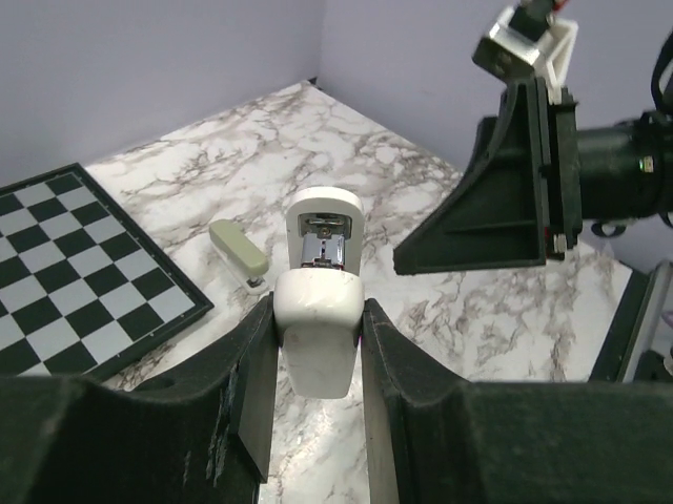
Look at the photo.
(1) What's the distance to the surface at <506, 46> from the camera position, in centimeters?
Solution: Looks like 25.1 centimeters.
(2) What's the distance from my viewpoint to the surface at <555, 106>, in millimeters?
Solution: 217 millimeters, roughly.
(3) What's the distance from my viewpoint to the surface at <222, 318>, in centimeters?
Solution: 46.9 centimeters from the camera.
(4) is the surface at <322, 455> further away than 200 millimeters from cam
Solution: Yes
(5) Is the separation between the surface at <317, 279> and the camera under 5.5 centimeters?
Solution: No
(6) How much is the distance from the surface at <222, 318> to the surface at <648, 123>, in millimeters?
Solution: Somewhere around 416 millimeters.
